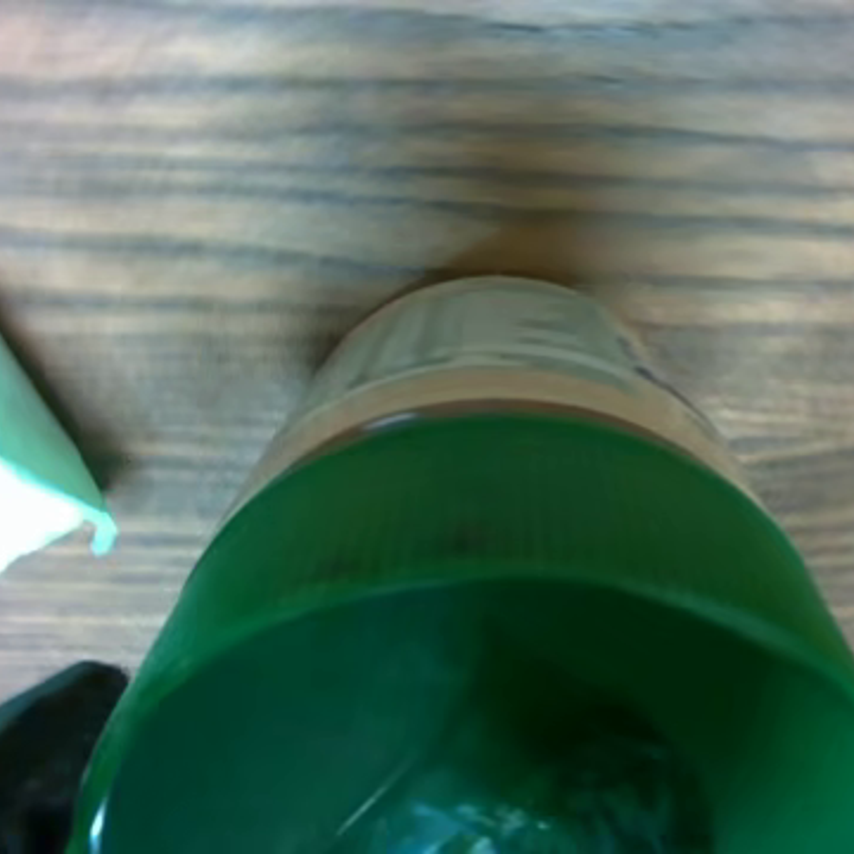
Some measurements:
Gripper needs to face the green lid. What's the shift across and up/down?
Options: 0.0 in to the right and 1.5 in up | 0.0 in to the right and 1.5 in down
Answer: 0.0 in to the right and 1.5 in up
